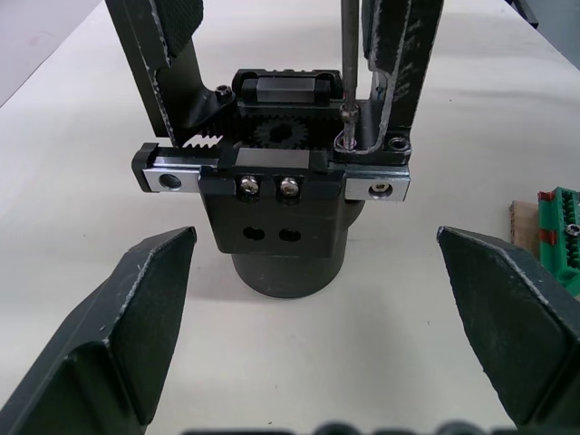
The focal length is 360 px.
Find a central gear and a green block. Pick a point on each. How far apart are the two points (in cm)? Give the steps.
Central gear: at (286, 133), depth ≈ 10.2 cm
Green block: at (558, 213), depth ≈ 13.2 cm
Difference in the image plane ≈ 10.5 cm
Depth difference = 13.2 − 10.2 = 3.0 cm
Straight-line distance = √(difference in the image plane² + depth difference²) = √(10.5² + 3.0²) = 10.9 cm
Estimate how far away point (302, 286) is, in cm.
12.2
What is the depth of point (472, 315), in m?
0.085
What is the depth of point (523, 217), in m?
0.145
